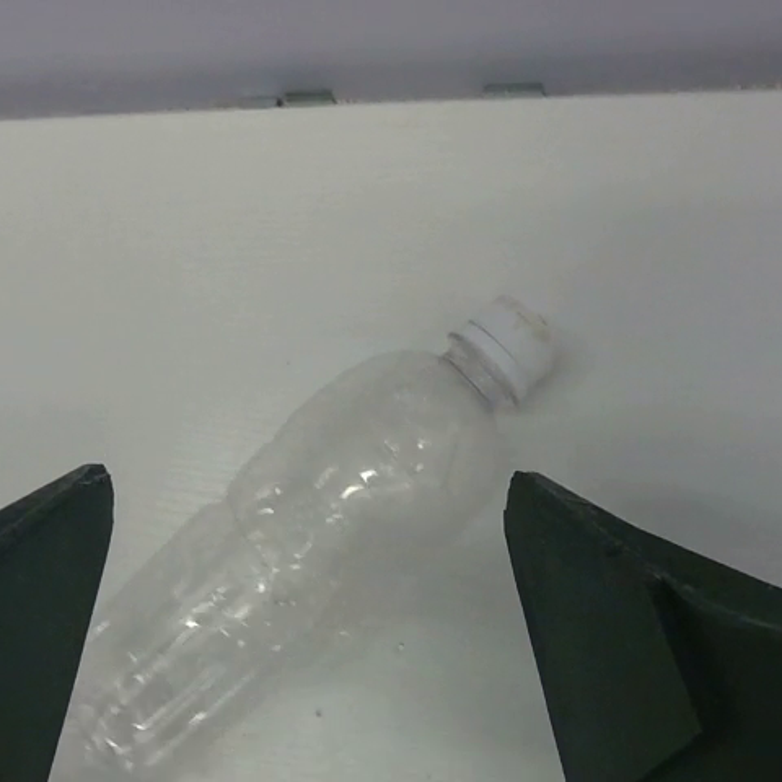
(1) If the white cap near (505, 333) stays put, which way does the bottle near (375, 473) go to reach it, right or left?
Solution: right
(2) Ignoring horizontal offset, is the bottle near (375, 473) down or up from the white cap near (505, 333) in the frame?
Solution: down
